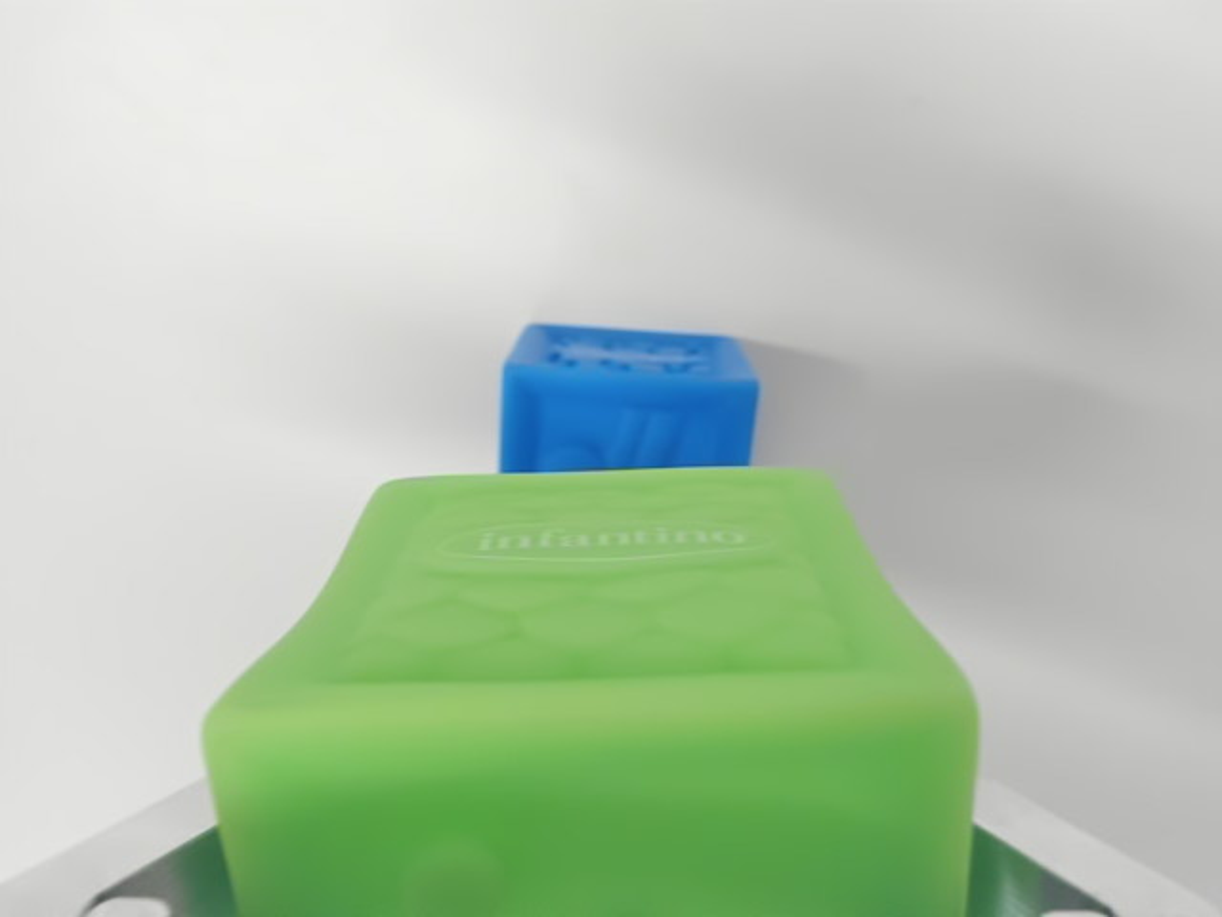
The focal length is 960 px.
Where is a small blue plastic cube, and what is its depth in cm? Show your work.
Pixel: (596, 396)
Endpoints: (503, 398), (757, 398)
Size in the image = 757 − 503 = 254 px
Physical size ≈ 5.3 cm
Distance from the camera = focal length × physical size ÷ size in the image = 960 × 5.3 ÷ 254 = 20.0 cm
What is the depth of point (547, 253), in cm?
24.1
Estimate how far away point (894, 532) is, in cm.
26.1
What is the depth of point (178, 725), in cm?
27.9
